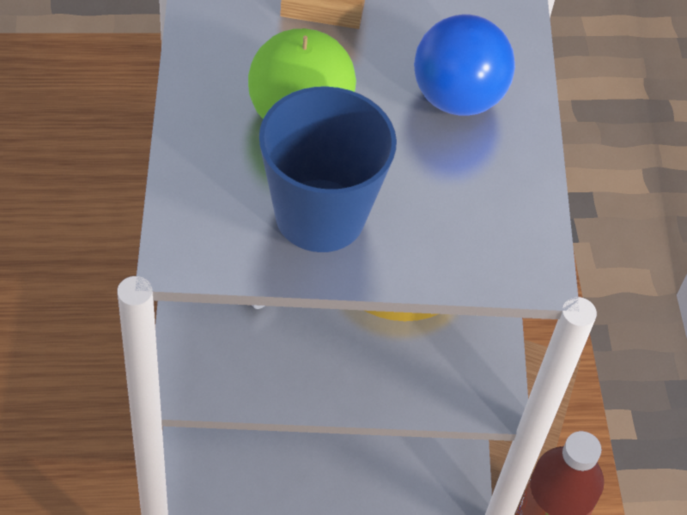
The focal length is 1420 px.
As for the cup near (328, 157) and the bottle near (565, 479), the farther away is the bottle.
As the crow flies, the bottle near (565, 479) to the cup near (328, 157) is 43.6 cm.
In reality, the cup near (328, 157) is 7.7 cm wide.
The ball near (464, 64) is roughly 6.6 cm across.
